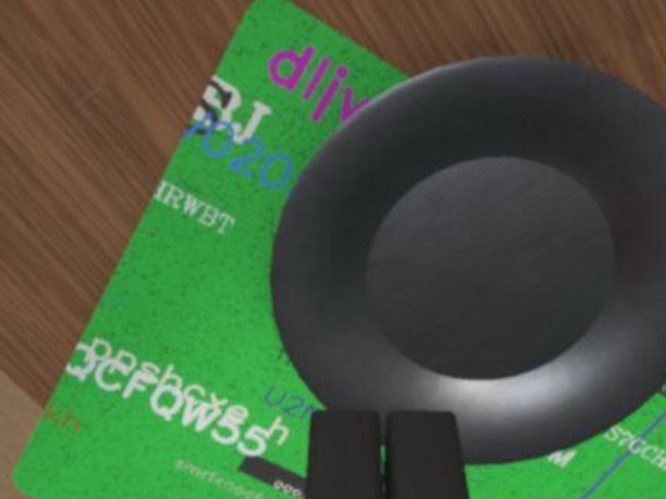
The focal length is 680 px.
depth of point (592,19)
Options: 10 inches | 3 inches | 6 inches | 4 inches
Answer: 10 inches
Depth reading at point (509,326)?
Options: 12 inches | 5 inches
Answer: 12 inches
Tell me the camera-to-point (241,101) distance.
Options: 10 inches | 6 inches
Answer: 10 inches
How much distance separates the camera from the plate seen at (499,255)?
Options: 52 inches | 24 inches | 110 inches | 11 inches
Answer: 11 inches
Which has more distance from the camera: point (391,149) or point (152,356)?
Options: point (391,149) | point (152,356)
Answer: point (152,356)
